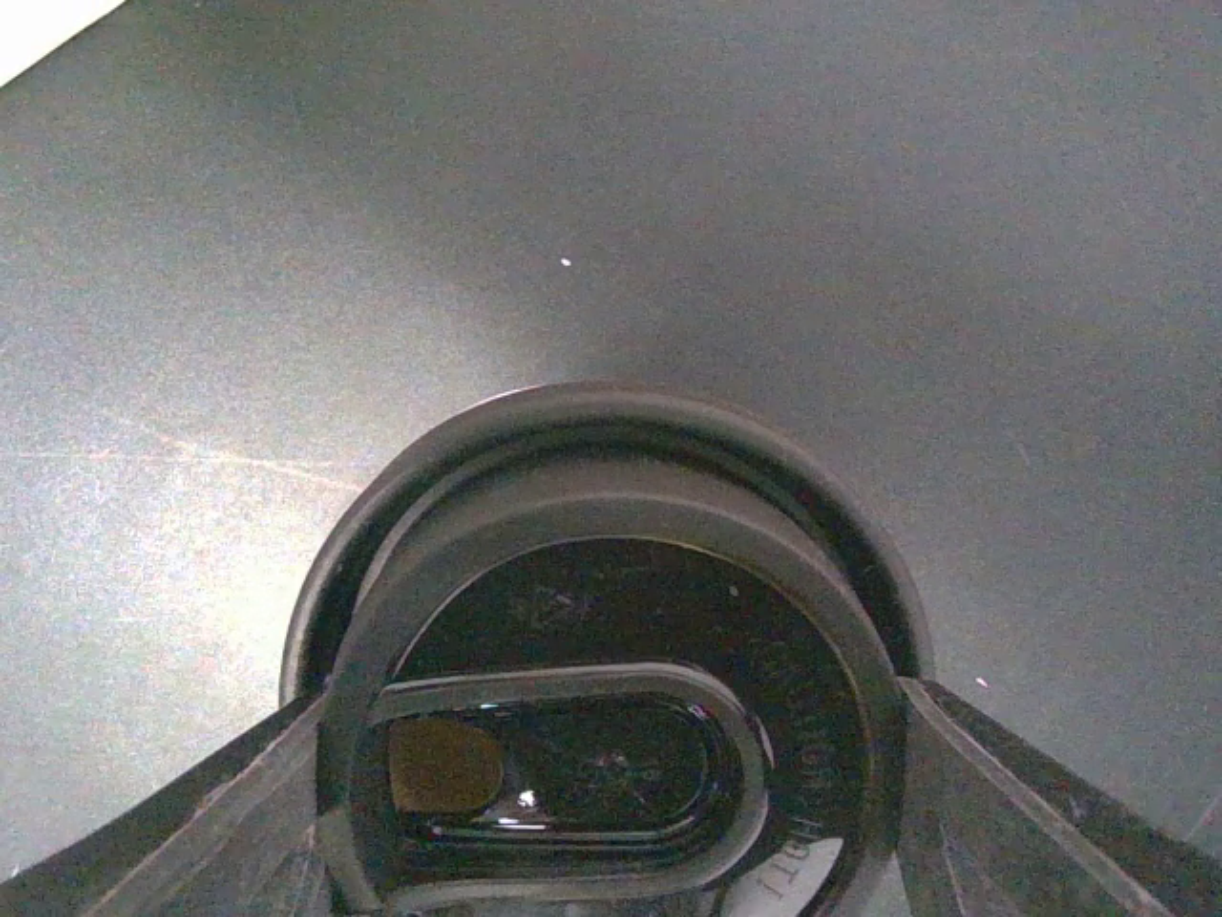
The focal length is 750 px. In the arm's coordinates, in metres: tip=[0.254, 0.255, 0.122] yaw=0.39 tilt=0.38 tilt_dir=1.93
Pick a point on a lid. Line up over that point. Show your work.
Lid: at (611, 631)
Where the gripper would land: (624, 721)
Error right in the image ≈ -0.001 m
Error up in the image ≈ 0.013 m
Image right, in the arm's axes = (cos(yaw), sin(yaw)) = (cos(0.39), sin(0.39)) = (0.925, 0.380)
Image up, in the arm's axes = (-sin(yaw), cos(yaw)) = (-0.380, 0.925)
Move = error right · image right + error up · image up = -0.001 · (0.925, 0.380) + 0.013 · (-0.380, 0.925) = (-0.006, 0.012) m
Goal = tip + move = (0.254, 0.255) + (-0.006, 0.012) = (0.248, 0.267) m
Length of the move = √((-0.006)² + 0.012²) = 0.013 m
Already lined up (within 0.02 m)? 0.013 < 0.02, so yes
